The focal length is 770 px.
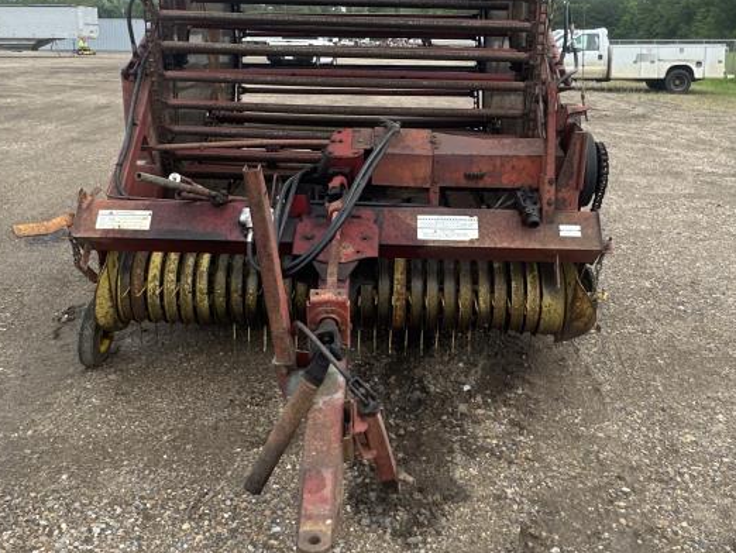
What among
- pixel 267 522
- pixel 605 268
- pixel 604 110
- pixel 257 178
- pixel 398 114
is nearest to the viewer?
pixel 257 178

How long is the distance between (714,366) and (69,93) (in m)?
18.4

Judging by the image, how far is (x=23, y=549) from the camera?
2616 mm

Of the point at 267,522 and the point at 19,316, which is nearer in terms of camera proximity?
the point at 267,522

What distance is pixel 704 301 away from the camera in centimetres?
495

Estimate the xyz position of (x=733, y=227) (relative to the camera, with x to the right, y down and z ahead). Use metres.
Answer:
(3.17, -0.43, 6.72)

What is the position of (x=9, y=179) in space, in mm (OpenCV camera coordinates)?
(-3774, -1026, 8070)

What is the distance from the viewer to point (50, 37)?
48257 mm

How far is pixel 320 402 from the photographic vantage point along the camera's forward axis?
217 centimetres

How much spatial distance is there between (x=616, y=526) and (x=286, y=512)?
1.13 meters

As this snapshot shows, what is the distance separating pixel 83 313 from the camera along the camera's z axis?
13.4ft

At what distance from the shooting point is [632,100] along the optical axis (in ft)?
66.4

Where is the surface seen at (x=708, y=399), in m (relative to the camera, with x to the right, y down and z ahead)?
(1.58, 0.56, 3.69)

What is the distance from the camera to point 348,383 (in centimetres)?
226

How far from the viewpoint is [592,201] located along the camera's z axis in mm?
4009

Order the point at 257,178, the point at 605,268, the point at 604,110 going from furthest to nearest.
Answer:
the point at 604,110 > the point at 605,268 > the point at 257,178

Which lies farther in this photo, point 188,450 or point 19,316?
point 19,316

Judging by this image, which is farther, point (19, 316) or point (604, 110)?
point (604, 110)

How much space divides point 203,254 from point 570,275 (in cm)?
163

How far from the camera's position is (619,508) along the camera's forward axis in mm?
2895

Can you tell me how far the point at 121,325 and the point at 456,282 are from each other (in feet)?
5.07

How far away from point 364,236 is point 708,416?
5.73 feet

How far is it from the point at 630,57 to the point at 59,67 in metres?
24.2
